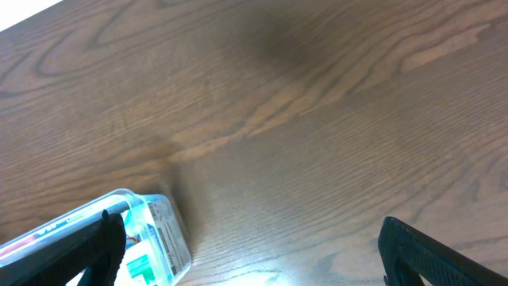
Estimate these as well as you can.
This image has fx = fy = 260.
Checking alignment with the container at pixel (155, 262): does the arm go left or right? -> left
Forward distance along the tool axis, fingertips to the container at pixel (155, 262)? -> 14 cm
